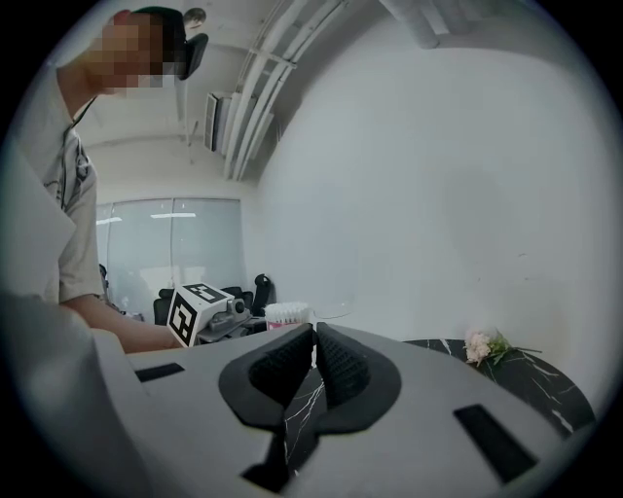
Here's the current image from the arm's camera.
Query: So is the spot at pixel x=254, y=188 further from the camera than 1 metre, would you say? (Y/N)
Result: Y
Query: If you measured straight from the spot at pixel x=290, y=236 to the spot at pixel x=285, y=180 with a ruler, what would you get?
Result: 0.63 metres
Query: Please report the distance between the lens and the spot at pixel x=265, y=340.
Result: 0.08 metres
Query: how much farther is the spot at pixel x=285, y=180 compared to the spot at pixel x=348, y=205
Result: 0.68 metres
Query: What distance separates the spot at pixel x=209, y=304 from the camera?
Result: 0.16 metres
